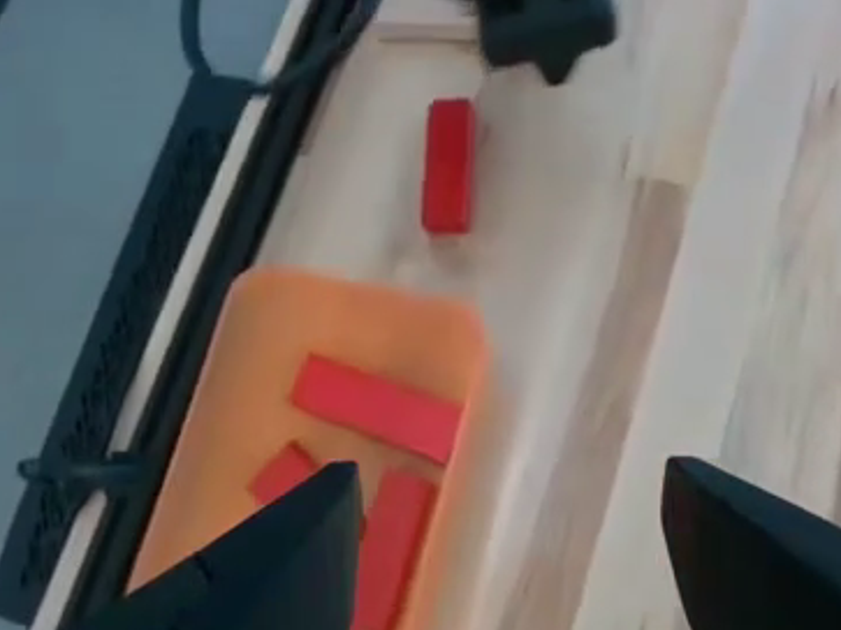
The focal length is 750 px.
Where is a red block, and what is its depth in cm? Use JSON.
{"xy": [357, 401], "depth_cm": 38.2}
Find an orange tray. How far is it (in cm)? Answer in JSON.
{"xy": [399, 334], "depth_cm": 38.0}
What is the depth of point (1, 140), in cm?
159.7
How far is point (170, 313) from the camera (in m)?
0.428
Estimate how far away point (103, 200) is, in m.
1.496
